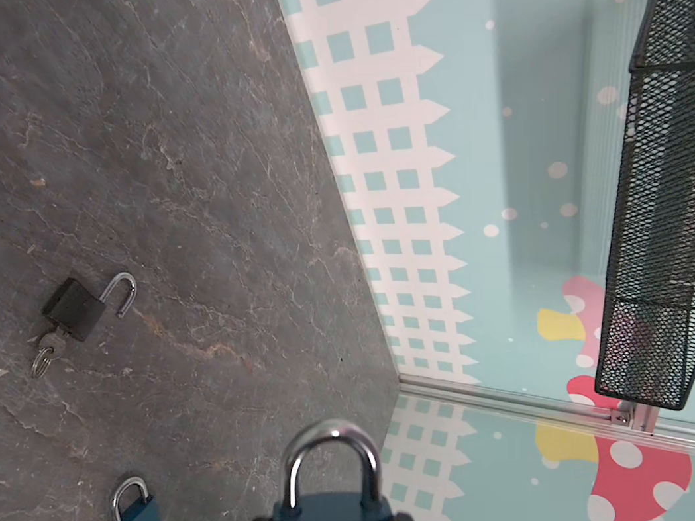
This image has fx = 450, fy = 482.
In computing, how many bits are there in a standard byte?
Eight bits

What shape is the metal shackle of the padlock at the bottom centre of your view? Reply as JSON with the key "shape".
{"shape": "U-shaped"}

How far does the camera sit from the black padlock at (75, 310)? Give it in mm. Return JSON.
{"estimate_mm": 286}

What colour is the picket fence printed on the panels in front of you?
White

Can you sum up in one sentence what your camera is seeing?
Several padlocks, one with keys in it, are by a grey veined surface, next to pale blue panels with a cartoon fence pattern and a black mesh basket.

